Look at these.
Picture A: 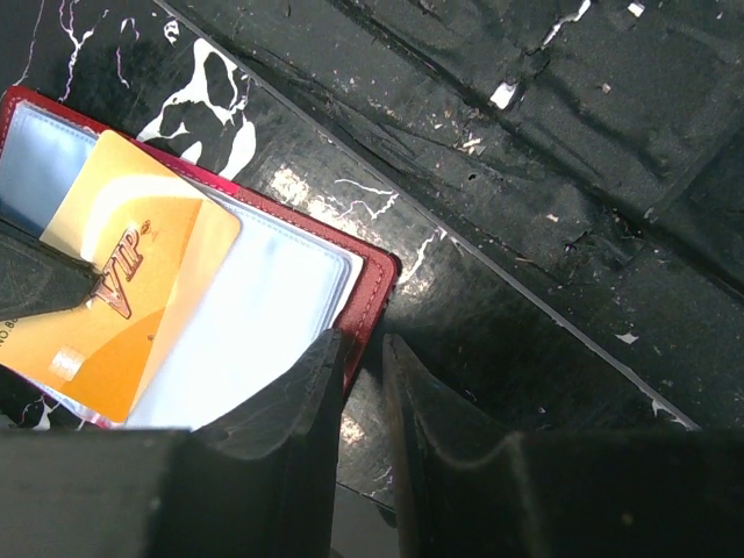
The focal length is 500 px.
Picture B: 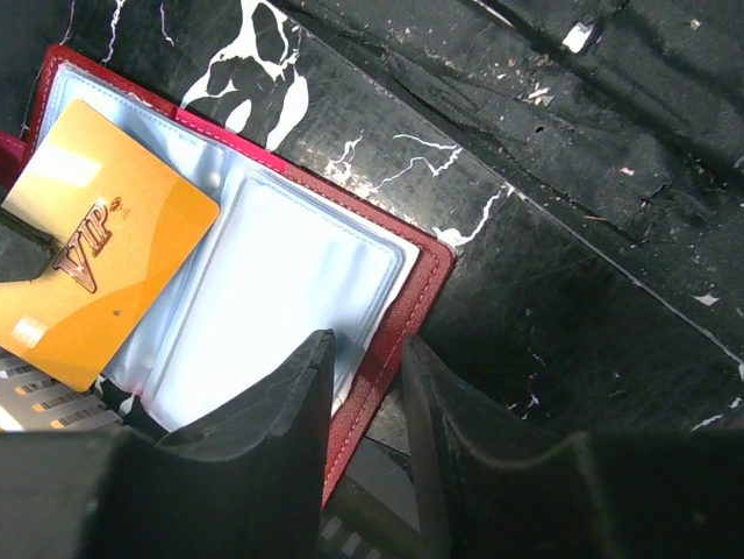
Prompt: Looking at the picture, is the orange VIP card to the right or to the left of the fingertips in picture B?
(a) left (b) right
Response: (a)

